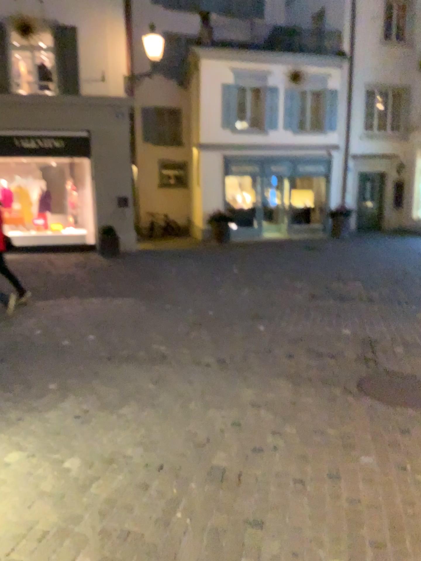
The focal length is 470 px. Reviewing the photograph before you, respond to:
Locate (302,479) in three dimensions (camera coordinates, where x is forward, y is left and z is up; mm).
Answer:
(2789, -550, -1217)

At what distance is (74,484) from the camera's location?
9.14 feet

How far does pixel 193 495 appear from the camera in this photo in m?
2.63

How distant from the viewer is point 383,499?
2635 mm

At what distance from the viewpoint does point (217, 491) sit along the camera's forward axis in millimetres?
2676

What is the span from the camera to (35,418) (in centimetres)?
365

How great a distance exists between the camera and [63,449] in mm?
3184

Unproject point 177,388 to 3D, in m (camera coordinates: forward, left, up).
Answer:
(4.16, 0.28, -1.00)

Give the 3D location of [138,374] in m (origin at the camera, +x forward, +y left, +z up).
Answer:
(4.48, 0.68, -0.95)

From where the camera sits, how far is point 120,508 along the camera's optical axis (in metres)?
2.53

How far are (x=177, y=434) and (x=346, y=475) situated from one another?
1160 millimetres

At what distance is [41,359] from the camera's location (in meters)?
4.96

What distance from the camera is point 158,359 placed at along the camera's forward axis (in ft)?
16.1

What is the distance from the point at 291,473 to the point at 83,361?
2710 mm

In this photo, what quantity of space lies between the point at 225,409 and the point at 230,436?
0.43 meters
